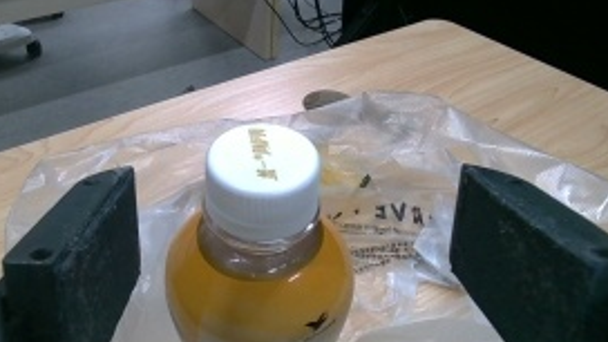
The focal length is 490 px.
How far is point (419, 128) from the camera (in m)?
0.289
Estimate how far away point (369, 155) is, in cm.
29.7
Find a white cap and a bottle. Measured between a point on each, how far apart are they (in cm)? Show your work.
White cap: at (264, 166), depth ≈ 12.1 cm
Bottle: at (260, 276), depth ≈ 12.9 cm
Offset across the image ≈ 2.9 cm
Depth offset = 12.9 − 12.1 = 0.8 cm
Total distance = √(offset across the image² + depth offset²) = √(2.9² + 0.8²) = 3.0 cm
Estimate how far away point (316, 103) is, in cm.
44.9
